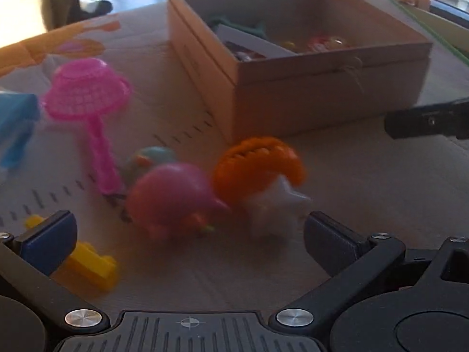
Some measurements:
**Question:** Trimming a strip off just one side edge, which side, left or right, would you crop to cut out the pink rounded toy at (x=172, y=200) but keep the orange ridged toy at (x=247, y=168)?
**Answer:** left

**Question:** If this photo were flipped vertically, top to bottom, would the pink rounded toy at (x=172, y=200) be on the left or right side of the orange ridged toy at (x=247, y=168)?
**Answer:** left

